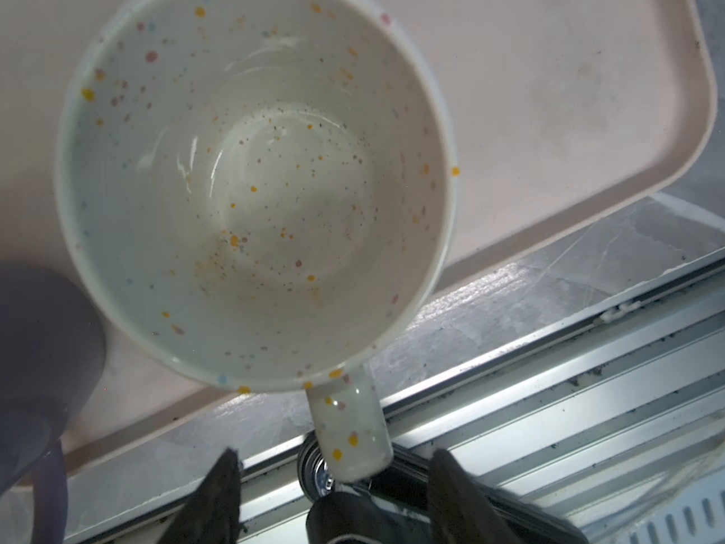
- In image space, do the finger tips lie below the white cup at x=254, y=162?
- Yes.
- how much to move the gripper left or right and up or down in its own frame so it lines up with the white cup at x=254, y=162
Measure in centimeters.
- 3.4 centimeters left, 4.8 centimeters up.
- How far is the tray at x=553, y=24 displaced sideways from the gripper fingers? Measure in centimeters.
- 10.1 centimeters right.
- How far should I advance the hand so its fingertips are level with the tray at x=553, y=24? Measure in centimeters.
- 13.4 centimeters.
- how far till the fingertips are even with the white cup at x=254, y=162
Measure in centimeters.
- 10.6 centimeters.
